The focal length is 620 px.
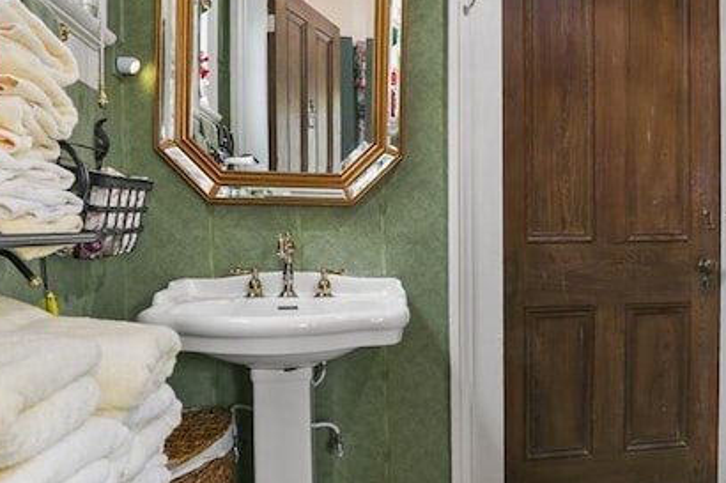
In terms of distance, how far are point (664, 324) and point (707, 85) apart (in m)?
0.90

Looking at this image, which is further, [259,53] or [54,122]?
[259,53]

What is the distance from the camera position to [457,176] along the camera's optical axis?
6.38 feet

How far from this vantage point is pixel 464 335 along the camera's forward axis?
1984mm

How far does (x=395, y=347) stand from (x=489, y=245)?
45cm

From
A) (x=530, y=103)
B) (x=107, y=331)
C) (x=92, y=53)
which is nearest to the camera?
(x=107, y=331)

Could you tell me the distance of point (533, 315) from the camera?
2.13 meters

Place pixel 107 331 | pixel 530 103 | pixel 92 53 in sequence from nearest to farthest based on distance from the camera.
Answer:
pixel 107 331
pixel 92 53
pixel 530 103

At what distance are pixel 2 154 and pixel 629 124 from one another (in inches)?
75.9

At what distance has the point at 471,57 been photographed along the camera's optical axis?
1937mm

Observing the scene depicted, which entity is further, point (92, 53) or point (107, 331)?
point (92, 53)

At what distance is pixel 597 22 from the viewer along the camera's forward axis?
6.83 feet

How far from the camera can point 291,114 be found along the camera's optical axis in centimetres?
194

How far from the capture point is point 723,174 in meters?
2.13

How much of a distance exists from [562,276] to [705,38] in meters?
1.05

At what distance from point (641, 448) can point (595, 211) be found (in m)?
0.89

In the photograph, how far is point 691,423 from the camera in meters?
2.21

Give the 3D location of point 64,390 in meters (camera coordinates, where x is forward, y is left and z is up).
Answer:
(0.60, 0.26, -0.13)

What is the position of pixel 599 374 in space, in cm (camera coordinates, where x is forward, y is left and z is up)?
(217, -85, -48)

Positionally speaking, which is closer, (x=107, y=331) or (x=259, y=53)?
(x=107, y=331)

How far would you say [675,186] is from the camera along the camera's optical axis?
7.03 feet

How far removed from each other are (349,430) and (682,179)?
147cm

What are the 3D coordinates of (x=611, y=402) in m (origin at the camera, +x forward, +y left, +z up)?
(2.18, -0.90, -0.58)
